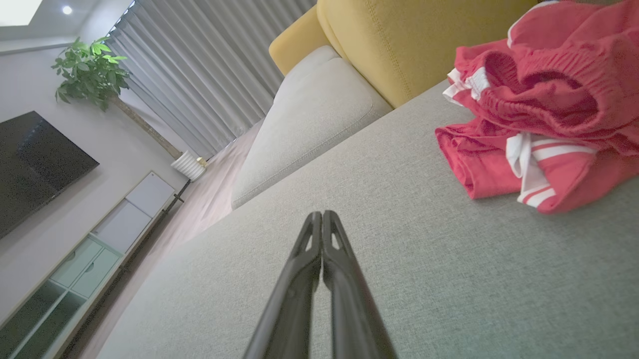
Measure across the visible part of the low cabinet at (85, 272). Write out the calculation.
Physical size ≈ 38.3 cm
Edges: (66, 255), (104, 289)
Apparent size = √((104 − 66)² + (289 − 255)²) = 51 px
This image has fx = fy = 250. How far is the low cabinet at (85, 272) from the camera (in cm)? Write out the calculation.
Depth = focal length × physical size / apparent size = 250 × 38.3 / 51 = 187.7 cm
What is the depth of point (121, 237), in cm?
216.9
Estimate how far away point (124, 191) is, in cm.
268.3
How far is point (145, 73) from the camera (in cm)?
342.0
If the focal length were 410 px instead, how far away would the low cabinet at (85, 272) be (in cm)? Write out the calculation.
Depth = focal length × physical size / apparent size = 410 × 38.3 / 51 = 307.9 cm
